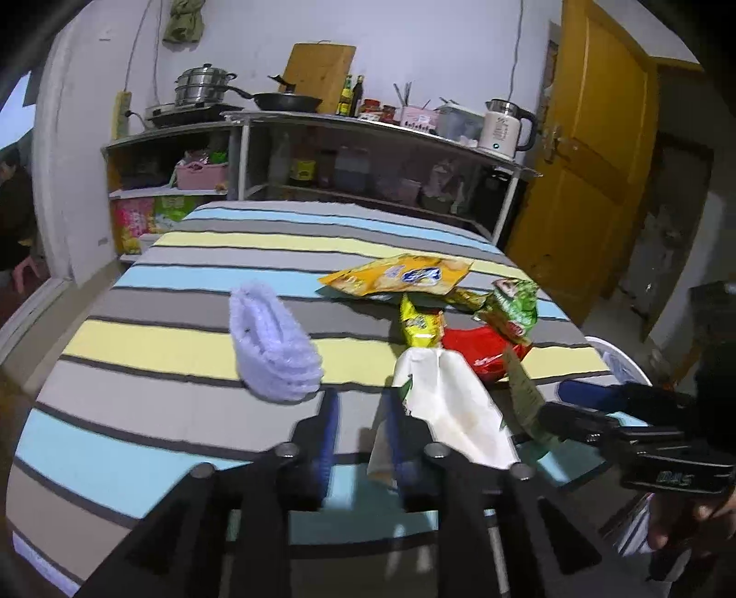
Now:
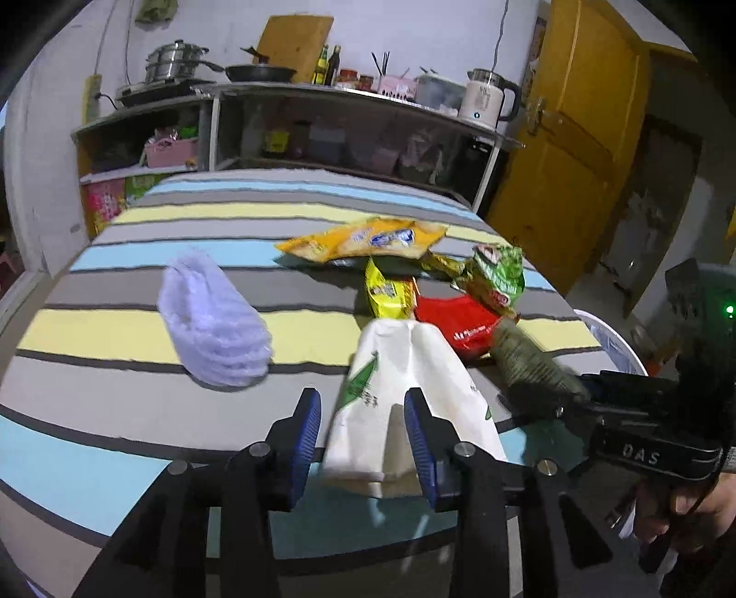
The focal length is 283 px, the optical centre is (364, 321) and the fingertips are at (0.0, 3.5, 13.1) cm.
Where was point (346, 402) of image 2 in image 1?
[384, 416]
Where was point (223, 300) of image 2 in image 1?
[285, 326]
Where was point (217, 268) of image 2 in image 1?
[276, 298]
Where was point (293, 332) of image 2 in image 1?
[338, 356]
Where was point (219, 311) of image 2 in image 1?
[283, 336]
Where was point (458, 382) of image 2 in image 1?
[478, 401]
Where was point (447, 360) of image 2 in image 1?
[469, 382]
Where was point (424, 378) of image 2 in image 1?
[450, 397]
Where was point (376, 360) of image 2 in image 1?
[411, 382]
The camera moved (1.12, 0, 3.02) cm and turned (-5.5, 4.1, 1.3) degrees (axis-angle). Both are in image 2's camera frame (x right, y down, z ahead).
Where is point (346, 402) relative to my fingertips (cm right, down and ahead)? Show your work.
Same point in image 1: (384, 416)
Lens distortion: too large to triangulate
Depth by eye ≈ 12.4 cm
Right of the camera = (x - centre x) * depth / focal length = (346 - 364) * 12.4 / 283 = -0.8 cm
Down from the camera = (y - centre y) * depth / focal length = (402 - 321) * 12.4 / 283 = 3.5 cm
Offset = (right, down, depth) - fingertips = (-0.8, 3.5, 12.4) - (0.0, 3.5, 13.1) = (-0.8, 0.0, -0.7) cm
Between the fingers? yes
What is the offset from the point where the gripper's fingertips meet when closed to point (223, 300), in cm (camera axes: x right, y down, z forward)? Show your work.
Same point in image 1: (285, 326)
Lens distortion: too large to triangulate
Depth by eye ≈ 11.8 cm
Right of the camera ≈ -6.5 cm
Down from the camera ≈ -1.0 cm
Offset = (right, down, depth) - fingertips = (-6.5, -1.0, 11.8) - (0.0, 3.5, 13.1) = (-6.5, -4.5, -1.3) cm
Between the fingers? no
